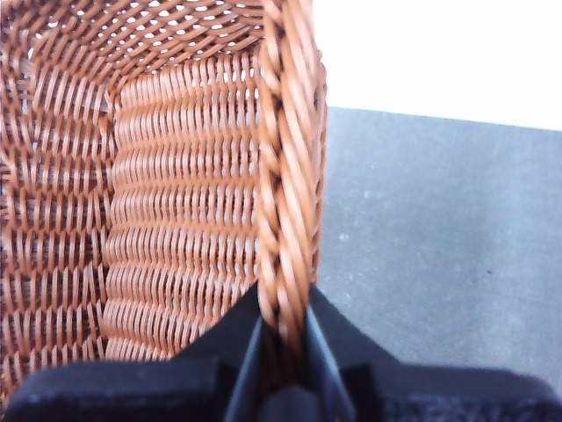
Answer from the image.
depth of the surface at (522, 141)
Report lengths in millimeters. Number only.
611

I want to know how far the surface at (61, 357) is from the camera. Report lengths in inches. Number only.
8

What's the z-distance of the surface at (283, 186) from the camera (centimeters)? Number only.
10

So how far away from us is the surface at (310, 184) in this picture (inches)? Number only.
4

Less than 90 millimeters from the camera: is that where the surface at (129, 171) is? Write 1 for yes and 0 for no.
0

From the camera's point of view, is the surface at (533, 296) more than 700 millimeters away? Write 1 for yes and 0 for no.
0

